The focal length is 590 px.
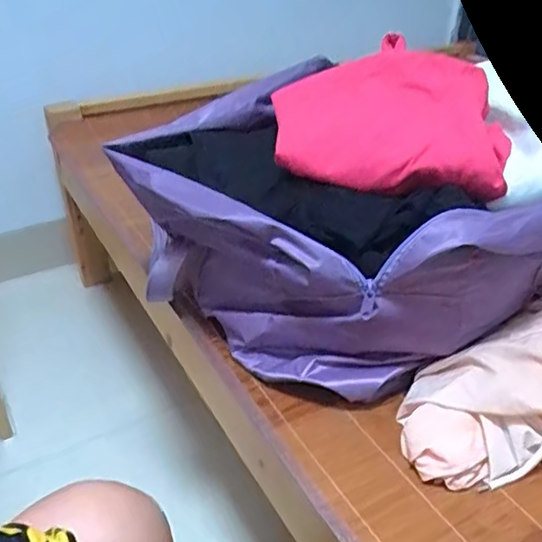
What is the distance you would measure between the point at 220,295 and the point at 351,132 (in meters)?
0.248

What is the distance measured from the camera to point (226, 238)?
0.584 m

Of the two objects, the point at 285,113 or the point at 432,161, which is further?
the point at 285,113

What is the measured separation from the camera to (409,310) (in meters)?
0.550

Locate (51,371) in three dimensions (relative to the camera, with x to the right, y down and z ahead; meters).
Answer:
(-0.535, 0.244, 1.430)

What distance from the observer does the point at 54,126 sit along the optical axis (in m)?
1.461

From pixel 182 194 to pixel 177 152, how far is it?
0.099m

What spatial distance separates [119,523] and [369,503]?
20.8 cm

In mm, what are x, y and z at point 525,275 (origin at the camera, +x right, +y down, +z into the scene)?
(255, 5, 590)

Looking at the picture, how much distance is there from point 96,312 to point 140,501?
116.7cm

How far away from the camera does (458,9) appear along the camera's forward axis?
213.1 cm

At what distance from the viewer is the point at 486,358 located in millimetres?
553

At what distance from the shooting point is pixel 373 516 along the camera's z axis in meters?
0.483

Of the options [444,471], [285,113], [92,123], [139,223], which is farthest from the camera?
[92,123]

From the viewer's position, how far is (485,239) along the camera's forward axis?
1.615 feet

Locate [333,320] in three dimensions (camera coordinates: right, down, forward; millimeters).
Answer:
(61, 48, 569)

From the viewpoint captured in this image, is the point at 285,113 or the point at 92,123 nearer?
the point at 285,113

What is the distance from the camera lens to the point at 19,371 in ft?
4.683

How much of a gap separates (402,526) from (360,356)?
6.69 inches

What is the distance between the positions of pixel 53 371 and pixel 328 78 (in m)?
1.086

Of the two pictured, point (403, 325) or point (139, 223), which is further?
point (139, 223)

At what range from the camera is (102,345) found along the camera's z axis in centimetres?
147.2

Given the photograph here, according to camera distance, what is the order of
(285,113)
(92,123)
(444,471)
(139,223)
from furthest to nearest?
1. (92,123)
2. (139,223)
3. (285,113)
4. (444,471)
